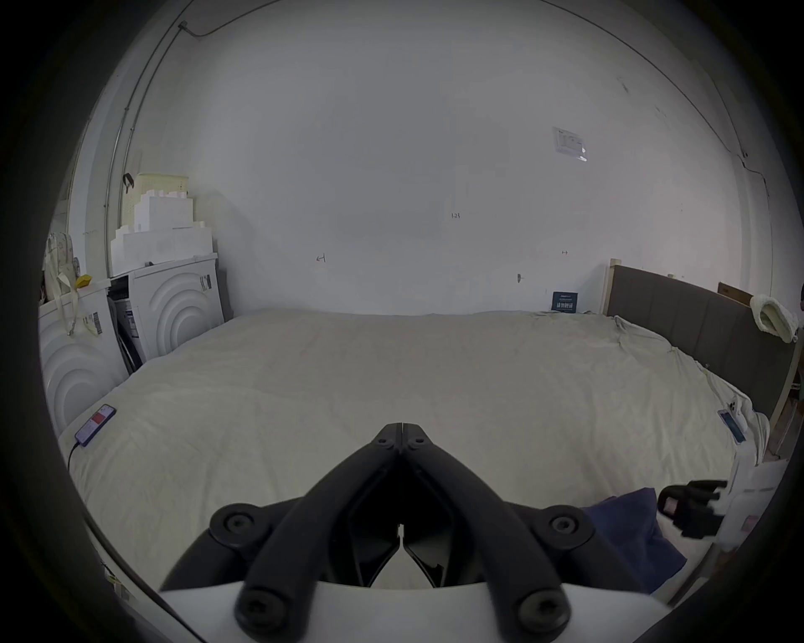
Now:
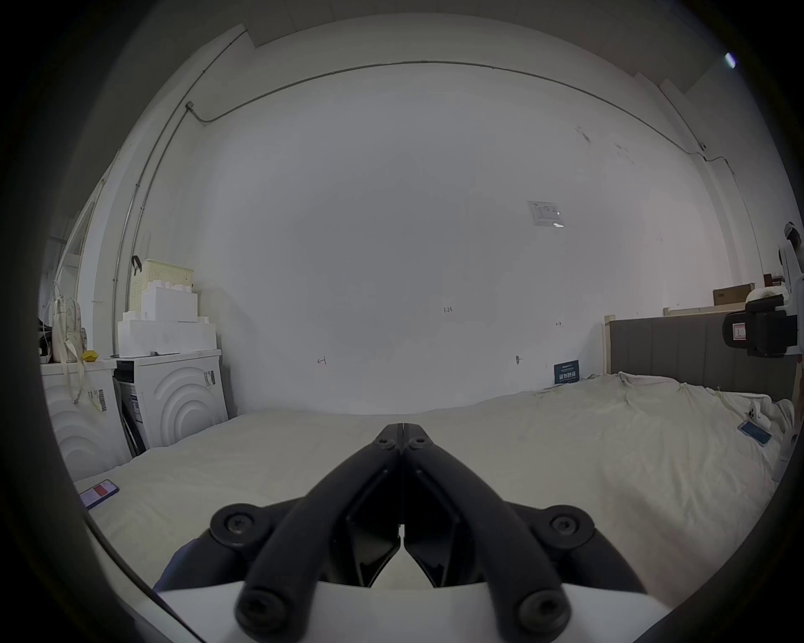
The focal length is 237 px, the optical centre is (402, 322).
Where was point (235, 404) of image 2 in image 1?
[231, 306]
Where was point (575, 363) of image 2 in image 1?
[574, 296]
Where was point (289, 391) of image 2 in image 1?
[287, 290]
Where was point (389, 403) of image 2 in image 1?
[387, 304]
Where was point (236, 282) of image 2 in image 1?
[234, 183]
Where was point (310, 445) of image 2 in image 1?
[307, 340]
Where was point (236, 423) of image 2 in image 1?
[233, 326]
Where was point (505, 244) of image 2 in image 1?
[523, 162]
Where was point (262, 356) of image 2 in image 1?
[259, 256]
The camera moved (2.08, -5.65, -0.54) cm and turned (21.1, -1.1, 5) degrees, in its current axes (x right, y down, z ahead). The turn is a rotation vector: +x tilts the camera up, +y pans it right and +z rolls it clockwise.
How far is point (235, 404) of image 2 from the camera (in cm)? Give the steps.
In image 1: (231, 306)
Lens distortion: too large to triangulate
Depth by eye ≈ 115.3 cm
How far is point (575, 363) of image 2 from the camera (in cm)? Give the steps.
In image 1: (574, 296)
Lens distortion: too large to triangulate
Depth by eye ≈ 108.8 cm
